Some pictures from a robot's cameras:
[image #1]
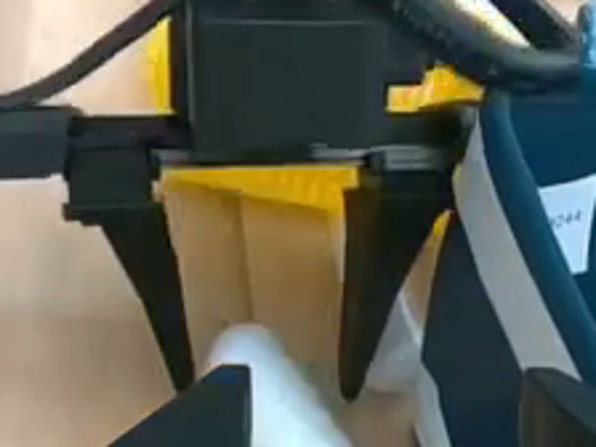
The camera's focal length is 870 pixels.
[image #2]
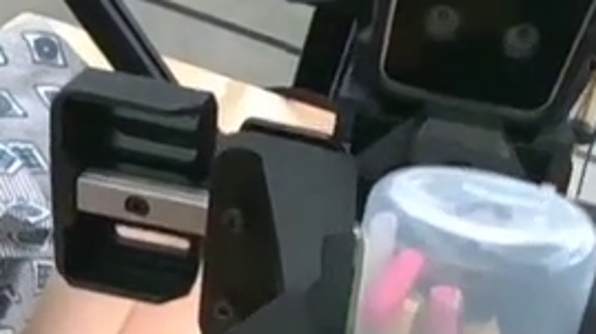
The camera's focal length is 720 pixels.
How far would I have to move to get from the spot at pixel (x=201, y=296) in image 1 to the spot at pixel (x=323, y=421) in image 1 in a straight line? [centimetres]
7.6 cm

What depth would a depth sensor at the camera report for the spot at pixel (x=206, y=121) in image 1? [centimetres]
22.6 cm

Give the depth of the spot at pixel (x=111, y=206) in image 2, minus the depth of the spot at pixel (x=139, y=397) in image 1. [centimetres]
-10.5 cm

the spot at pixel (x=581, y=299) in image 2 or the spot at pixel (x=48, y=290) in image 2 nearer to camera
the spot at pixel (x=581, y=299) in image 2

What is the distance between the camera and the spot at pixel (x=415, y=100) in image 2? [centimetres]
18.1 cm

